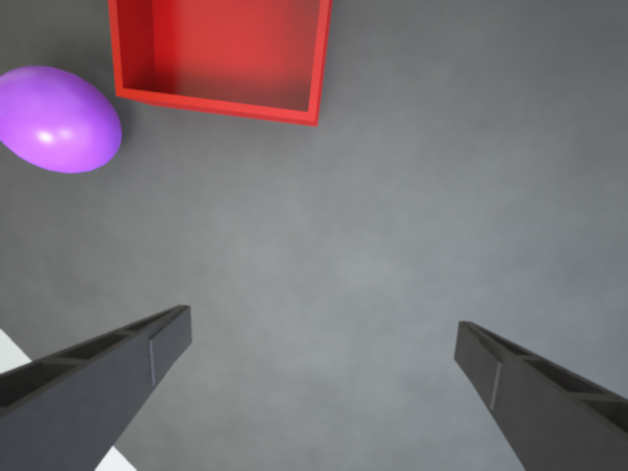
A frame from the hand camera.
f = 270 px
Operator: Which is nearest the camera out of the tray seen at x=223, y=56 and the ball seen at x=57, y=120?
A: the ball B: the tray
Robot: A
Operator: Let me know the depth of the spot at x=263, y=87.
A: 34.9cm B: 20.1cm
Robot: B
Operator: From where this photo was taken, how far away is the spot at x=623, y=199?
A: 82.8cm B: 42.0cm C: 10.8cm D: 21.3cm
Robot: D
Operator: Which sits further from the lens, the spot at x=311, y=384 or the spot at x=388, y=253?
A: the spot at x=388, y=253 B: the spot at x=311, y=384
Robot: B
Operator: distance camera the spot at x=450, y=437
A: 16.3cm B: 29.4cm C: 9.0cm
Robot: B
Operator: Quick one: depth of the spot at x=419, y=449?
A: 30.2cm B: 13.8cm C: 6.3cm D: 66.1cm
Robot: A
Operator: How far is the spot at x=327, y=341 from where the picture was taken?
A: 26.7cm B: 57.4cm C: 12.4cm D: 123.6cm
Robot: A
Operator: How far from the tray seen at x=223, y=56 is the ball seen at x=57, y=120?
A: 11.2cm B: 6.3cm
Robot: A
